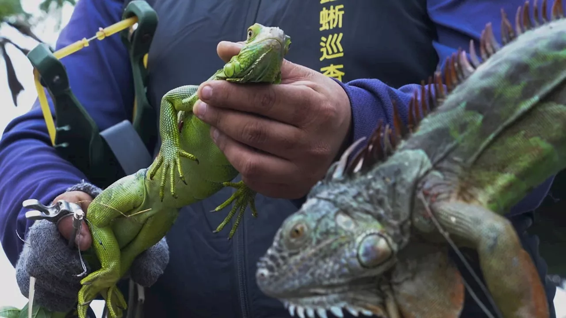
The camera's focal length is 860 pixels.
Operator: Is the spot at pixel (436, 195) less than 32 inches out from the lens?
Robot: Yes.
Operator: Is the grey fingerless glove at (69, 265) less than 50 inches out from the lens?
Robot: Yes.
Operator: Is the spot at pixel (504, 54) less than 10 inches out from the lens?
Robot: No.
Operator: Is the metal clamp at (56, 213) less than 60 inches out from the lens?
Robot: Yes.
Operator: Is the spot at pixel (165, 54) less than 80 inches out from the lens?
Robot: Yes.
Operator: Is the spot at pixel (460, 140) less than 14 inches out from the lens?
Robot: No.
